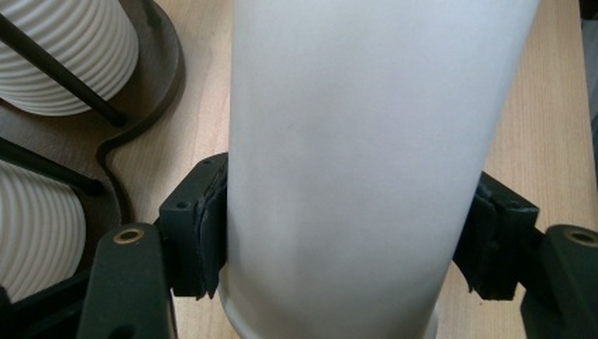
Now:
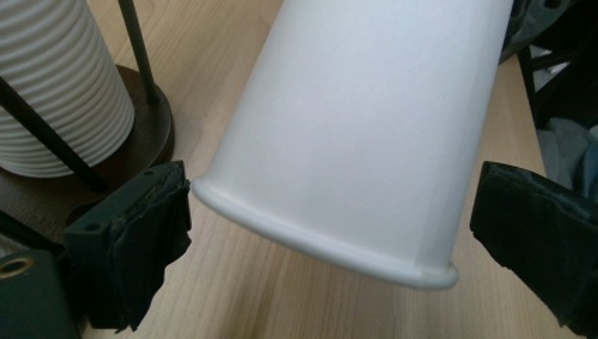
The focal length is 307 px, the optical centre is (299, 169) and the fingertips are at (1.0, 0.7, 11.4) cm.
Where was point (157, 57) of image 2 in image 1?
out of view
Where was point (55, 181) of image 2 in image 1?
[74, 118]
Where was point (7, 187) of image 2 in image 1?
[30, 128]
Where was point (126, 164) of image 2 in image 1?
[141, 95]
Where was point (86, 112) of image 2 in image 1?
[90, 40]
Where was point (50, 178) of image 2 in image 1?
[68, 116]
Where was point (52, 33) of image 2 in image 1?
out of view
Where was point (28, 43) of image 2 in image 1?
out of view
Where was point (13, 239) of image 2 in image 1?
[51, 178]
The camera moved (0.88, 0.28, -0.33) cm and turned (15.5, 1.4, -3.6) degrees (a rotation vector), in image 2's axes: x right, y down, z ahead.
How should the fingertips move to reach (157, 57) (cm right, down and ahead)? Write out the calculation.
Match in image 1: out of view, so can't triangulate
Estimated depth ≈ 23.3 cm
Right of the camera ≈ -10.9 cm
Down from the camera ≈ -8.6 cm
From the fingertips = (right, down, depth) − fingertips = (-10.9, -8.6, 23.3) − (1.0, 0.7, 11.4) = (-11.9, -9.3, 11.9) cm
Between the fingers? no
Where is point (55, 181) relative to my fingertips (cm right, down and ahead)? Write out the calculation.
Match in image 1: (74, 118)
Lens distortion: small
Without the rotation = (74, 118) rotated by (-15.5, -1.4, 3.6) degrees = (67, 187)
Parallax in x = 67 − 55 = 12 px
Pixels from centre = 67 − 299 = -232 px
Depth = (focal length × move right − pixels from centre × move ahead) / parallax = (307 × 0.88 − (-232) × (-0.33)) / 12 = (270.16 − 76.56) / 12 = 193.6 / 12 = 16.1 cm
Right of the camera = (x − centre x) × depth / focal length = (55 − 299) × 16.1 / 307 = -12.8 cm
Down from the camera = (y − centre y) × depth / focal length = (181 − 169) × 16.1 / 307 = 0.6 cm
From the fingertips = (right, down, depth) − fingertips = (-12.8, 0.6, 16.1) − (1.0, 0.7, 11.4) = (-13.8, -0.1, 4.7) cm
Between the fingers? no
